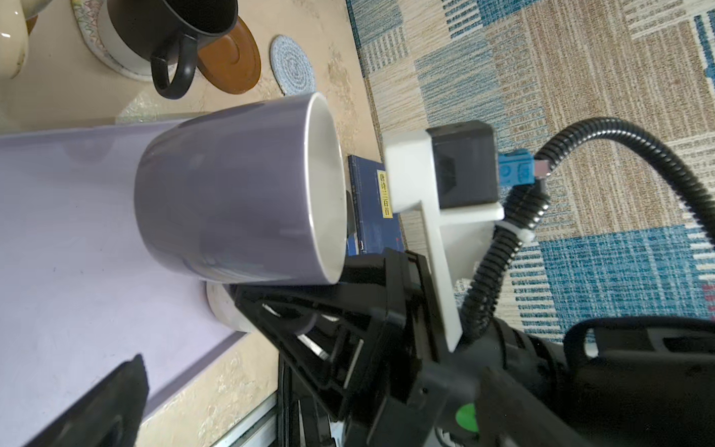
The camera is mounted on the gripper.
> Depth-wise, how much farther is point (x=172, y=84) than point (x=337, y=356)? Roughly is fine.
2 inches
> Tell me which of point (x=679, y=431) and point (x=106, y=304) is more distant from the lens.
point (x=106, y=304)
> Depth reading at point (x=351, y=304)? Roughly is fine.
6 inches
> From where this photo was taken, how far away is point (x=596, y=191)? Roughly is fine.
25 inches
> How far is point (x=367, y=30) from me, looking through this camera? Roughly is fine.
30 inches
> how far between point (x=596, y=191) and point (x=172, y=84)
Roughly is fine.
26 inches
